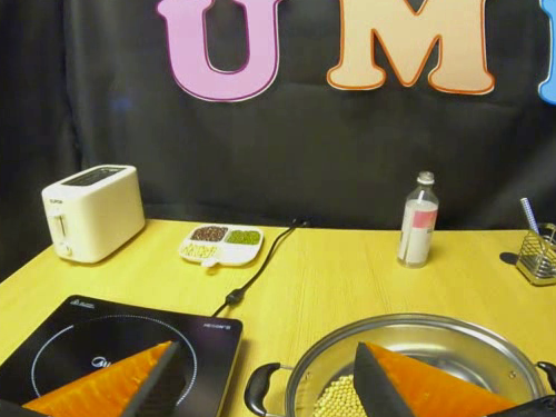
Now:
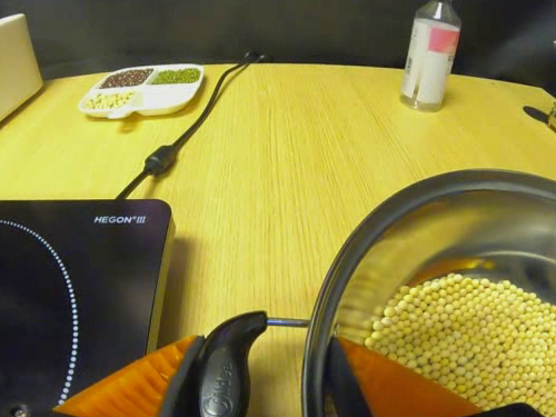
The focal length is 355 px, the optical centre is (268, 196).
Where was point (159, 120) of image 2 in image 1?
[232, 269]
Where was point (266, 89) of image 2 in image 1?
[304, 251]
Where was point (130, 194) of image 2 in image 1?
[217, 315]
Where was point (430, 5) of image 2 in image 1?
[417, 190]
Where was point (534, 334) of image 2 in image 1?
hidden
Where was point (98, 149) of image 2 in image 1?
[192, 283]
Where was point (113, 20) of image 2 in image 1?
[200, 181]
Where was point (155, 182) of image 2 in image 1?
[230, 309]
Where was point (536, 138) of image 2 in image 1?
[498, 280]
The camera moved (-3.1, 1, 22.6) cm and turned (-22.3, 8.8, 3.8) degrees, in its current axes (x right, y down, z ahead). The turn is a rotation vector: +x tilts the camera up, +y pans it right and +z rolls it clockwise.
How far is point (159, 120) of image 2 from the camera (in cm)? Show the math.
Same point in image 1: (232, 269)
Lens distortion: too large to triangulate
Estimated depth ≈ 38.5 cm
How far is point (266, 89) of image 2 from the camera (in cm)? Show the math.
Same point in image 1: (304, 251)
Lens distortion: too large to triangulate
Estimated depth ≈ 44.5 cm
